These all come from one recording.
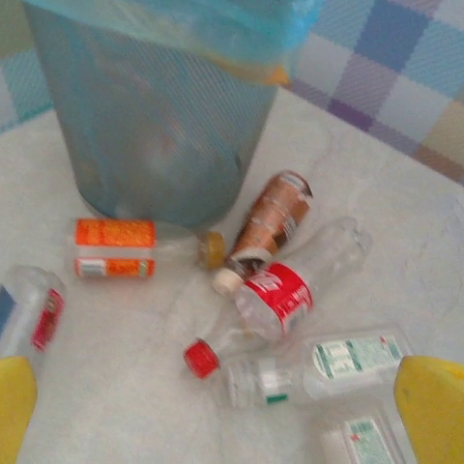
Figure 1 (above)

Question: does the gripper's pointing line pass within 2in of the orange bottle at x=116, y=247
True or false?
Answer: False.

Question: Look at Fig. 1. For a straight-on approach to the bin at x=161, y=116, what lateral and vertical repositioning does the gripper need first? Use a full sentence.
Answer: The alignment correction needed for the bin at x=161, y=116 in the gripper's own frame is 1.6in to the left and 1.0in up.

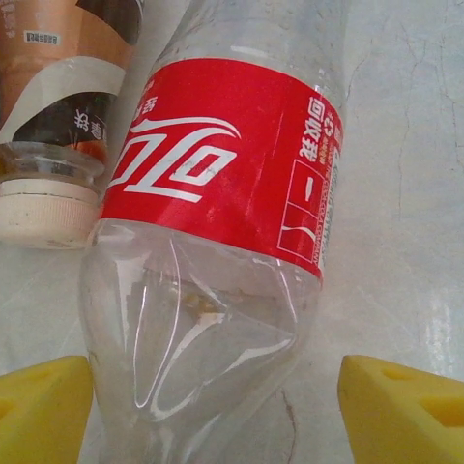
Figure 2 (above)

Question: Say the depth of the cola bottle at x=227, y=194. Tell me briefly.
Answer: The depth at the cola bottle at x=227, y=194 is 3.3in.

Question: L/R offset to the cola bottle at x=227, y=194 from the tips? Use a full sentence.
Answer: With respect to the gripper tips, the lateral displacement of the cola bottle at x=227, y=194 is 0.1in to the right.

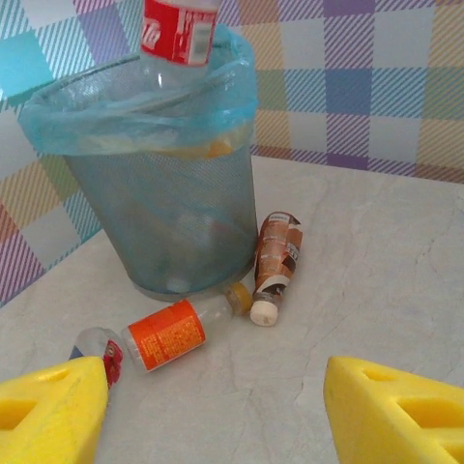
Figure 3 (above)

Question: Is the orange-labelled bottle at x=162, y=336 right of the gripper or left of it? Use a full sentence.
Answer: Relative to the gripper, the orange-labelled bottle at x=162, y=336 is on the left.

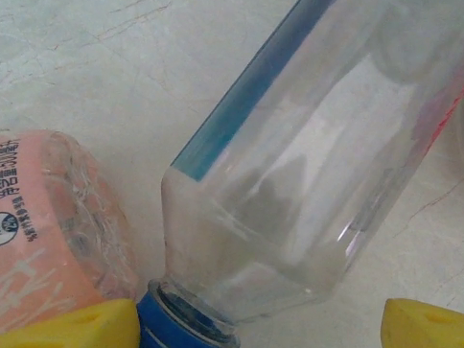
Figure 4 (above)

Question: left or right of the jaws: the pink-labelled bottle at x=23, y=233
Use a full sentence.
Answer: To grasp the pink-labelled bottle at x=23, y=233, the jaws have to slide left.

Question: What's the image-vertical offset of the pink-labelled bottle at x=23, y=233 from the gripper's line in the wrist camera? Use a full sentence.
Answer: Looking through the wrist camera, the vertical separation between the gripper's forward line and the pink-labelled bottle at x=23, y=233 is 1.1in up.

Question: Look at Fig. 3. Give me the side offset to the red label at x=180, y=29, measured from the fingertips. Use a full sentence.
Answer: The horizontal offset in the image from the tool tip to the red label at x=180, y=29 is 1.0in to the left.

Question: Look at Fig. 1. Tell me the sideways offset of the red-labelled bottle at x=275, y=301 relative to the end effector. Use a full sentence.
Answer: The lateral offset of the red-labelled bottle at x=275, y=301 from the gripper fingertips is 2.3in to the right.

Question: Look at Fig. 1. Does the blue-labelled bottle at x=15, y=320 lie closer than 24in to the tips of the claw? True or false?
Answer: True.

